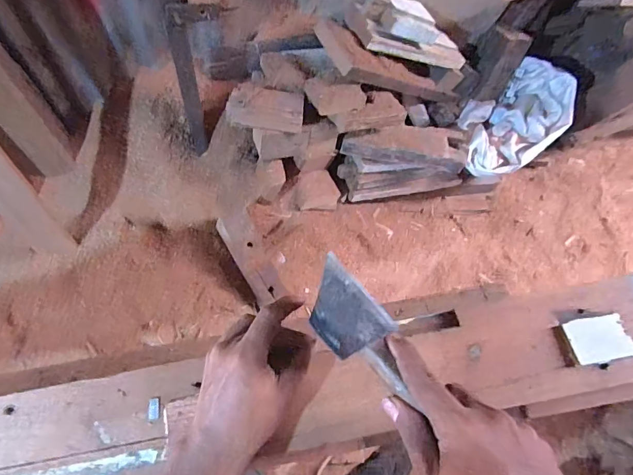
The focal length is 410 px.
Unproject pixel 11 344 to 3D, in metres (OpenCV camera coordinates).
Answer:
(-0.759, 0.266, 0.950)

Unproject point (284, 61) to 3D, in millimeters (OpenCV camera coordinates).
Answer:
(-87, -461, 1075)

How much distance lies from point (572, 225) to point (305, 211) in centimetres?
102.5

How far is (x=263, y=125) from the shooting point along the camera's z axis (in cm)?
100.0

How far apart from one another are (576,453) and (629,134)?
108.9 cm

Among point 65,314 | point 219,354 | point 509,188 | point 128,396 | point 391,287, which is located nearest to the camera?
point 219,354

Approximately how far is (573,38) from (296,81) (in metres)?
0.939

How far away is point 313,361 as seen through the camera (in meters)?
0.411

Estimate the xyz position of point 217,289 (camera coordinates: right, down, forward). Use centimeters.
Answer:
(-26.7, 13.9, 107.6)

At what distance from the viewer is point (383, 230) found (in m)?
1.377

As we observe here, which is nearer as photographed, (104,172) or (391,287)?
(104,172)

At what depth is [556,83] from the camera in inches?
49.80

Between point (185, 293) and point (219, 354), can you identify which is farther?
point (185, 293)

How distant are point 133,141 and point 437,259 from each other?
103.5 centimetres

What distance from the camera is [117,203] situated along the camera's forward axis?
1094mm

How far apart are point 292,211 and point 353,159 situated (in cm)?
23.2

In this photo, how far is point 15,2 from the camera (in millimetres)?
766

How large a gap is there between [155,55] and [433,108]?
0.875 metres

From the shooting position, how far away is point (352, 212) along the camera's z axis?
4.352 feet

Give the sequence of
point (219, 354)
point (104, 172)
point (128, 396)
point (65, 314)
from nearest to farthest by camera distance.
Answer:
point (219, 354) < point (128, 396) < point (65, 314) < point (104, 172)

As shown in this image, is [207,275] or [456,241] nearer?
[207,275]

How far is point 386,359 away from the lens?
1.128ft

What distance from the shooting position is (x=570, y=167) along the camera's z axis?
5.267 feet
